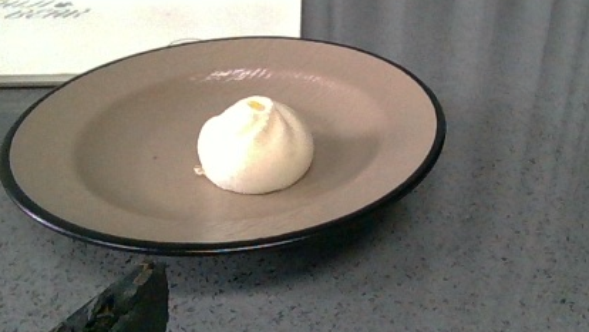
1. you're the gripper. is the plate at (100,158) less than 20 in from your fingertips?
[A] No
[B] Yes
B
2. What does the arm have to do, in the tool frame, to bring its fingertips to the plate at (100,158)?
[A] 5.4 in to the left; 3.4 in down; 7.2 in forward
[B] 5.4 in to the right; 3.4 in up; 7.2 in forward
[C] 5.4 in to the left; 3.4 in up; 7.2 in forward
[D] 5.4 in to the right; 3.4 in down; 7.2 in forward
A
